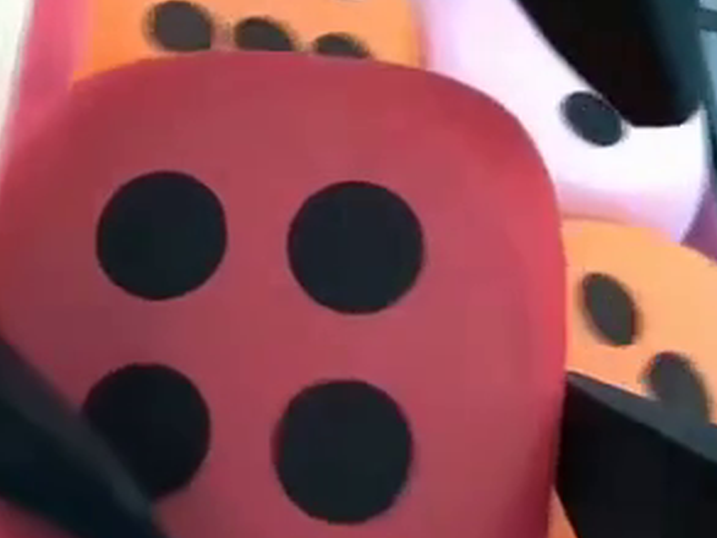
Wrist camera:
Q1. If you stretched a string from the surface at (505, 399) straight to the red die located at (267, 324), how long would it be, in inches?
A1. 1in

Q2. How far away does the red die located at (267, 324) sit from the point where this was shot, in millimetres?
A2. 94mm

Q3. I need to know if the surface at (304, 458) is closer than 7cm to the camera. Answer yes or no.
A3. no

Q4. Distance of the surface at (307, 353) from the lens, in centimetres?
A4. 9cm

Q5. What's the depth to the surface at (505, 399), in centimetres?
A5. 10cm

